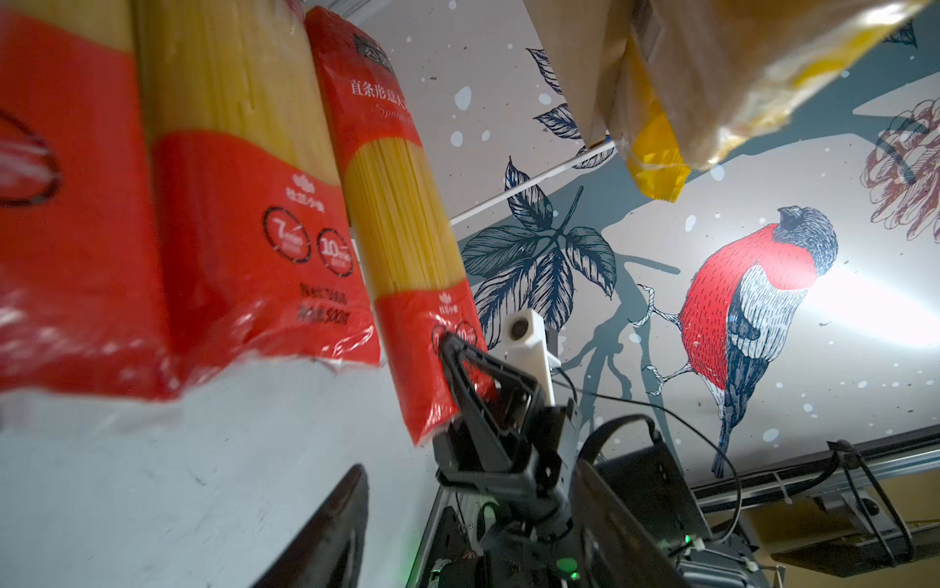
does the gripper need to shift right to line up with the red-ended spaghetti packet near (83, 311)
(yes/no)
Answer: No.
